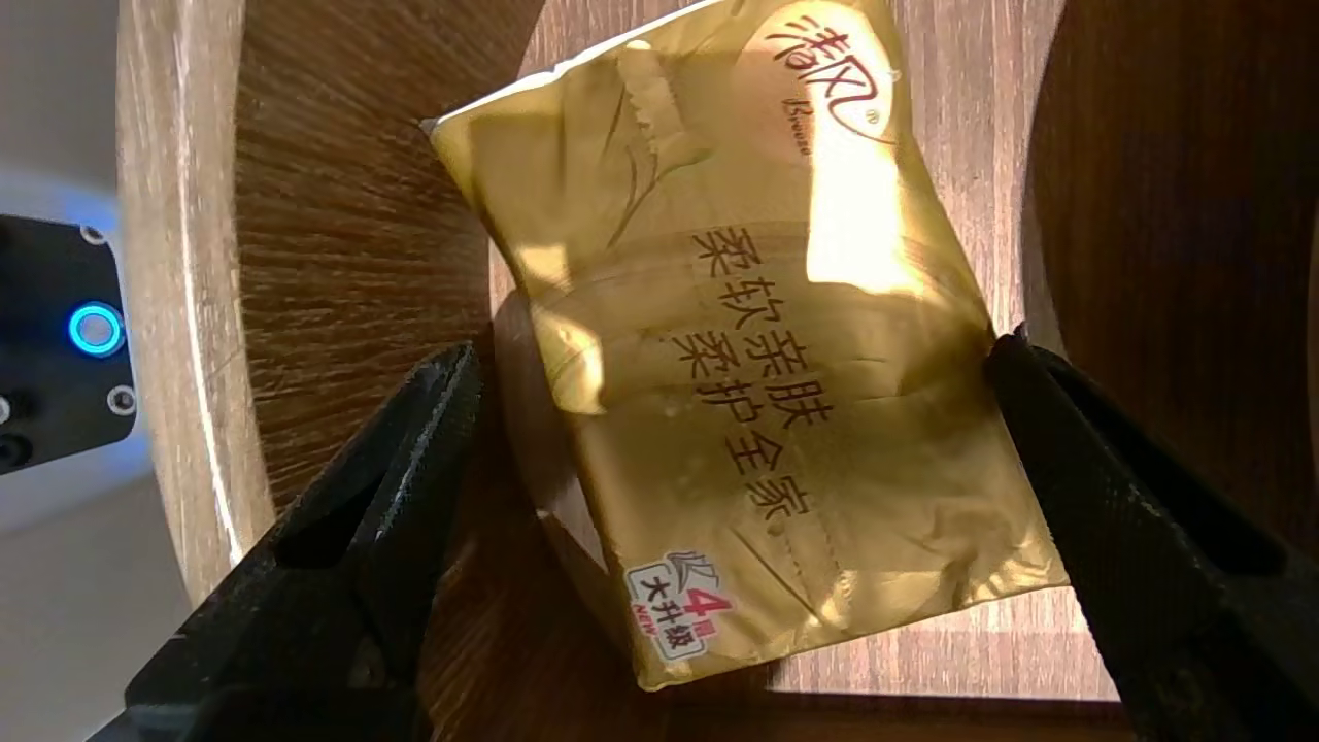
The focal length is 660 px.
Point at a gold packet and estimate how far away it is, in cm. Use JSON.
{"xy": [694, 178], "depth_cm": 12.5}
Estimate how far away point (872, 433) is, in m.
0.128
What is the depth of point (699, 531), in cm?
13.3
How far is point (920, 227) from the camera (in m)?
0.124
